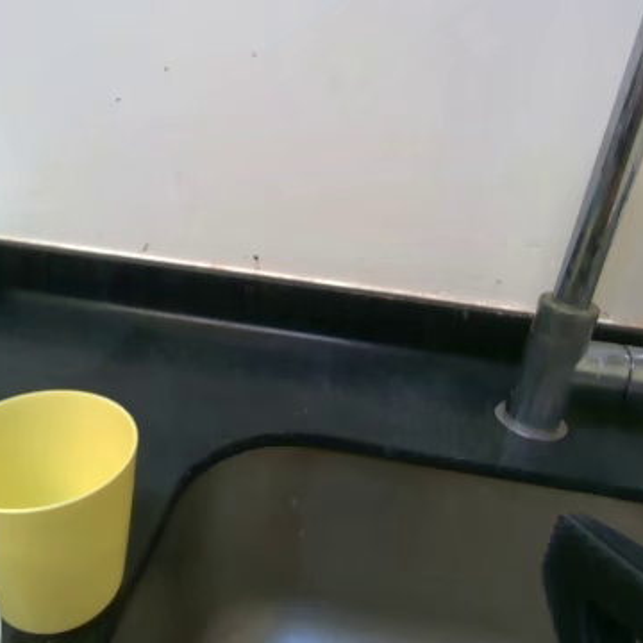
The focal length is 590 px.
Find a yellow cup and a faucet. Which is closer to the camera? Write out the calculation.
Yellow cup: at (40, 452), depth ≈ 27.6 cm
Faucet: at (568, 363), depth ≈ 38.8 cm
Comparison: 27.6 < 38.8
Answer: yellow cup
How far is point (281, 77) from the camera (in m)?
0.454
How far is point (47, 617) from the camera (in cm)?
24.5
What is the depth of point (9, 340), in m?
0.477
